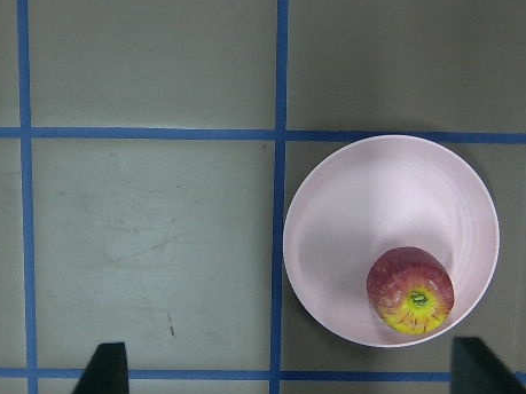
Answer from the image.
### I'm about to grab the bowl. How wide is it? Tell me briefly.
The bowl measures 19.9 centimeters across.

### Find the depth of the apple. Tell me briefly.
The distance between the lens and the apple is 44.6 centimeters.

